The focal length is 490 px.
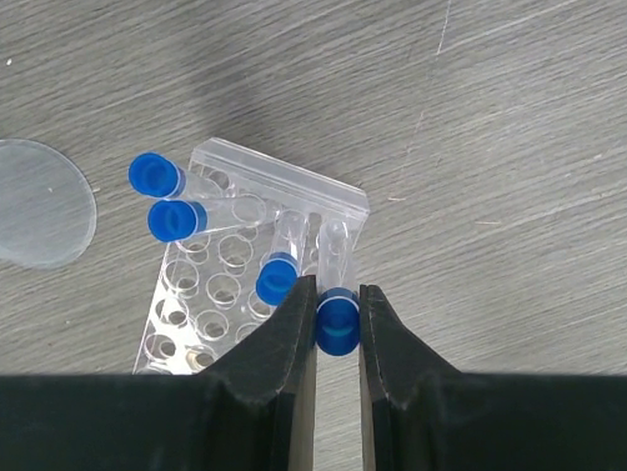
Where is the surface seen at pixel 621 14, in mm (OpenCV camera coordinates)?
(135, -97, 204)

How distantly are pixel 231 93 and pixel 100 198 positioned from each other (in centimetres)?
8.2

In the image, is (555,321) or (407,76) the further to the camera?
(555,321)

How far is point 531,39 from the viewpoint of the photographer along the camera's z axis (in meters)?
0.21

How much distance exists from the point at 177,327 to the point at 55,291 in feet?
0.21

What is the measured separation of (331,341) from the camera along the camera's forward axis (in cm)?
13.1

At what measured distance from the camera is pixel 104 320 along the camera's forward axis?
0.26 meters

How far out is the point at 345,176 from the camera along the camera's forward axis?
23.2 centimetres

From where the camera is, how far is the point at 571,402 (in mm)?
32

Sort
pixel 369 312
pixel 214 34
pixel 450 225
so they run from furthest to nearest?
pixel 450 225 > pixel 214 34 > pixel 369 312

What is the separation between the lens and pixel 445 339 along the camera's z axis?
0.26 meters

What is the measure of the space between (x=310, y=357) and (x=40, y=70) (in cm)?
19.6

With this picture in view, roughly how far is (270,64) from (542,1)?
0.12m

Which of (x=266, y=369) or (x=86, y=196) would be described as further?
(x=86, y=196)

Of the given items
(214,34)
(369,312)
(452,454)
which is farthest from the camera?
(214,34)

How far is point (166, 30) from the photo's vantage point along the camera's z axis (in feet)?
0.71

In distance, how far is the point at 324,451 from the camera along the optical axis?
11.17 inches

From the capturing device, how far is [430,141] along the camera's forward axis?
22.5 centimetres

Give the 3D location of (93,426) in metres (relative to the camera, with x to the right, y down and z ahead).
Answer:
(-0.015, 0.013, 0.033)

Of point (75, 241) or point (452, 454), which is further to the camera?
point (75, 241)

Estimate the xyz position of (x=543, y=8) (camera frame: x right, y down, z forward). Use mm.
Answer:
(100, -99, 205)

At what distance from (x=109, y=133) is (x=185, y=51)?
0.05m

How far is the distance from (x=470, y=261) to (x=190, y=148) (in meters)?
0.15
